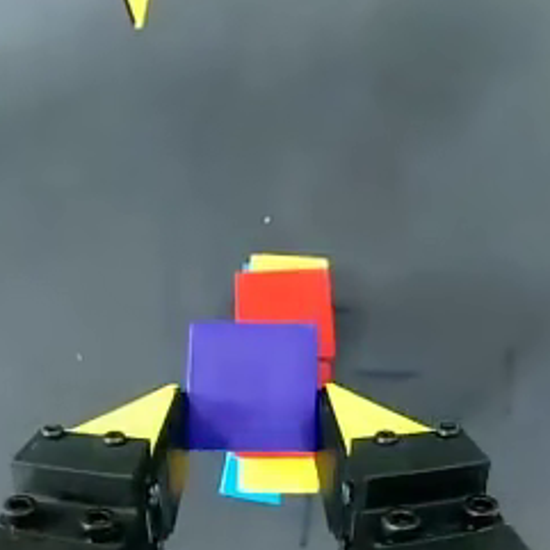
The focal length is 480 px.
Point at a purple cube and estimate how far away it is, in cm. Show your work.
Location: (270, 405)
Opposite edges: (188, 384), (316, 387)
Span in pixels = sqrt((316 - 188)^2 + (387 - 384)^2) = 128 px
True span: about 2.8 cm
Distance = focal length * true span / span in pixels = 480 * 2.8 / 128 = 10.5 cm
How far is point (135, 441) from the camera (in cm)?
8.1
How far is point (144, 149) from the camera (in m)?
0.307
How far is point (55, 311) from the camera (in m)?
0.267
